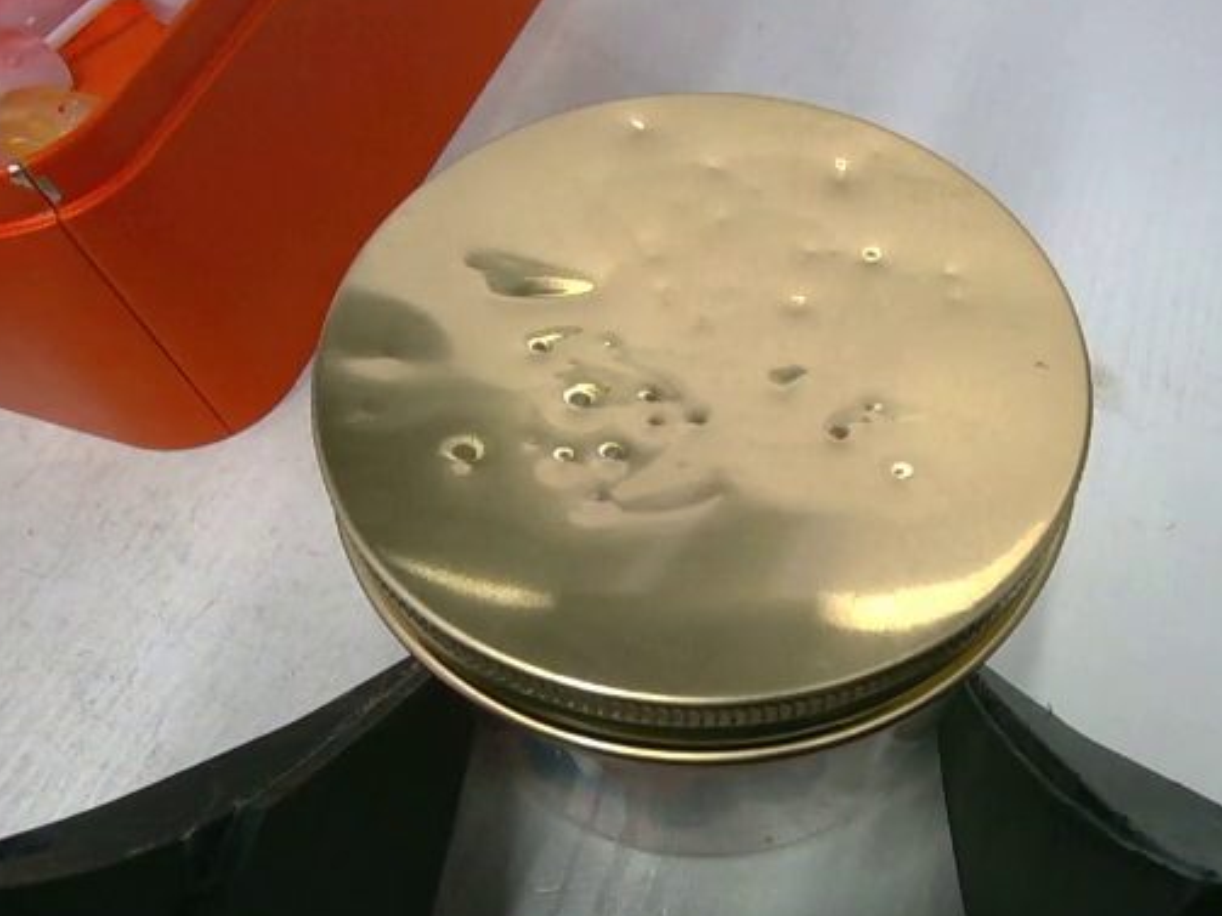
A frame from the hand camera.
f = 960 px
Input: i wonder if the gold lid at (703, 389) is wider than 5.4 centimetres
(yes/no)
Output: Yes.
